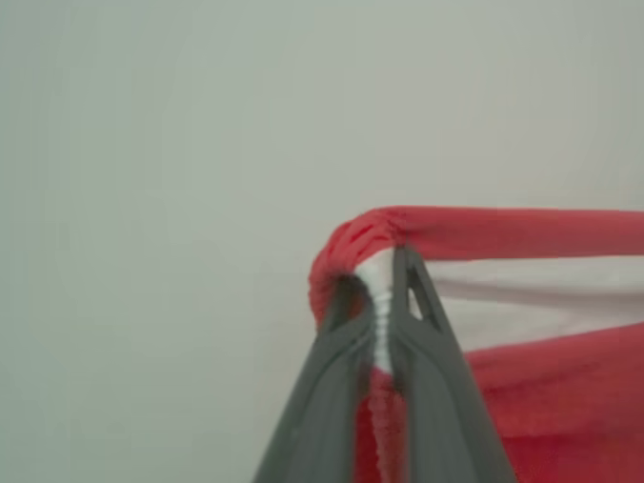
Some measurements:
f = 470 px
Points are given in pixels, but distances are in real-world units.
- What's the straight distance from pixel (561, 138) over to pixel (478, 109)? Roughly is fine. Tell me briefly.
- Between pixel (561, 138) and pixel (478, 109), the distance is 0.10 m.
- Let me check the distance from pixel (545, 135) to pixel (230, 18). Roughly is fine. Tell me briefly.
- The distance of pixel (545, 135) from pixel (230, 18) is about 0.31 m.
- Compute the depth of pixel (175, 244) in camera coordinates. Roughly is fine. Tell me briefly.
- The camera sees pixel (175, 244) at a depth of 0.38 m.
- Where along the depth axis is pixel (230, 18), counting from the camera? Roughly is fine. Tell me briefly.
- Pixel (230, 18) has a depth from the camera of 0.38 m.
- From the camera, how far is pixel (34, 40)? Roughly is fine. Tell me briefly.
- The distance between the lens and pixel (34, 40) is 0.36 m.
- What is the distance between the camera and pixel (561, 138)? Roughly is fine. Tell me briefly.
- The camera is separated from pixel (561, 138) by 0.44 m.
